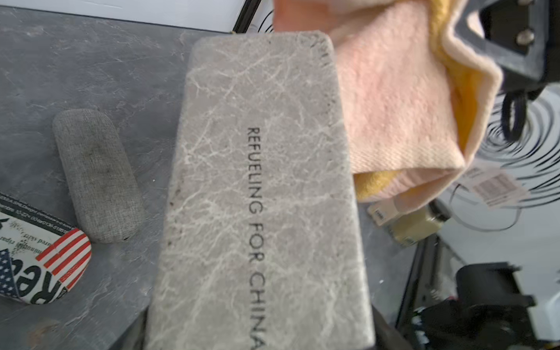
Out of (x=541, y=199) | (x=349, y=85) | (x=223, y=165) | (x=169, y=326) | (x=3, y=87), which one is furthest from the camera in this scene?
(x=541, y=199)

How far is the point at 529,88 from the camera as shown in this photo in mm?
177

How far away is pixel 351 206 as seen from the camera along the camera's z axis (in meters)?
0.093

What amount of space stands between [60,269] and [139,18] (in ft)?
1.798

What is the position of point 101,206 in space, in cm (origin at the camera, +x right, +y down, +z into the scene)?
(-17.6, 2.9, 24.6)

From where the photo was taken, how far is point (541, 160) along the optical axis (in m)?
0.577

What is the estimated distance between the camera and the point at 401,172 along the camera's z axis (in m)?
0.162

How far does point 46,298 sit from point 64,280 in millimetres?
15

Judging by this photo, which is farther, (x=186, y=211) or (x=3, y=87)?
(x=3, y=87)

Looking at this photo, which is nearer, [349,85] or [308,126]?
[308,126]

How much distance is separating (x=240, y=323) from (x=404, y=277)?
0.497 m

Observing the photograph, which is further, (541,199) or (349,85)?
(541,199)

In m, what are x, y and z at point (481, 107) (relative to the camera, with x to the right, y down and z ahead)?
(0.104, -0.033, 0.143)

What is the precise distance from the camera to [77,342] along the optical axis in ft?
0.679

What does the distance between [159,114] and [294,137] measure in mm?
365

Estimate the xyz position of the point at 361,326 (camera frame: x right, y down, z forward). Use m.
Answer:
(0.023, 0.041, 0.080)

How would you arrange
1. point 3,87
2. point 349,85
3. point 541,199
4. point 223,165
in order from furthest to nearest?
1. point 541,199
2. point 3,87
3. point 349,85
4. point 223,165

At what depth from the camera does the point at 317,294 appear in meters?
0.082

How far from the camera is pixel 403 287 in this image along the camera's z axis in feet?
1.561

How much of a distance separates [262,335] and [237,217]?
0.111 ft

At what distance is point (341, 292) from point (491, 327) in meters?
0.392

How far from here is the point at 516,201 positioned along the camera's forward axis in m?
0.626

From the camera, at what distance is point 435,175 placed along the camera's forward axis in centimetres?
15.9
